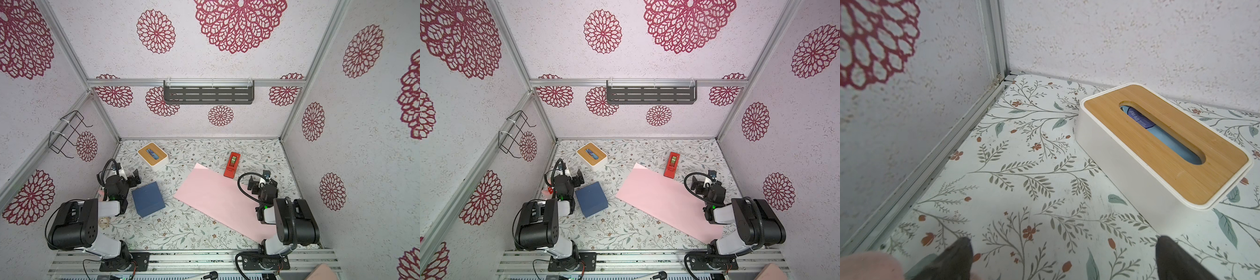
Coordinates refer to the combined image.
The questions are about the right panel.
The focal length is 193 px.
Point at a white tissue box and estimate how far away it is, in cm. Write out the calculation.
Position in the image: (1162, 148)
Opposite edges: (1108, 89), (1213, 205)
Size in pixels = √((1213 − 1108)² + (205 − 89)²) = 156 px
Real size ≈ 17.3 cm
Distance from the camera = focal length × real size / size in pixels = 193 × 17.3 / 156 = 21.4 cm
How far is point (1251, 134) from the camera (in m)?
0.314
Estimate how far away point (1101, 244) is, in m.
0.189
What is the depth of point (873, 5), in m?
0.206
